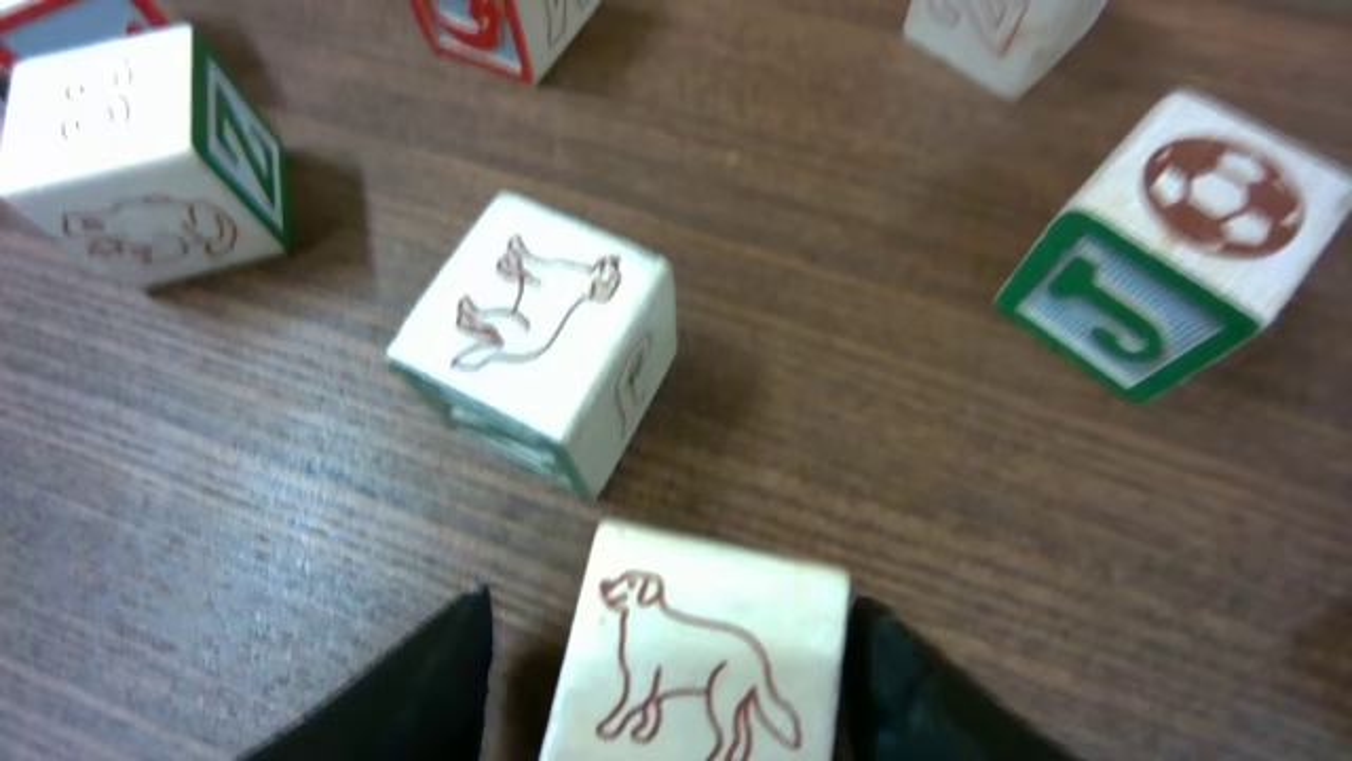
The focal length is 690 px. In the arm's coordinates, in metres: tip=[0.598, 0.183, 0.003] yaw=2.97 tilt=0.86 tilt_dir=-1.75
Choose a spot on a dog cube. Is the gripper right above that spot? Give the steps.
Dog cube: pixel (698, 645)
Where the gripper would land: (667, 630)
Error right in the picture ≈ 0.003 m
Error up in the picture ≈ -0.002 m
Picture right, in the arm's axes = (cos(yaw), sin(yaw)) = (cos(2.97), sin(2.97)) = (-0.985, 0.171)
Picture up, in the arm's axes = (-sin(yaw), cos(yaw)) = (-0.171, -0.985)
Move = error right × picture right + error up × picture up = 0.003 × (-0.985, 0.171) + (-0.002) × (-0.171, -0.985) = (-0.003, 0.002) m
New position = tip + move = (0.598, 0.183) + (-0.003, 0.002) = (0.595, 0.185) m
Distance to move = √((-0.003)² + 0.002²) = 0.004 m
Lined up (within 0.02 m)? 0.004 < 0.02, so yes
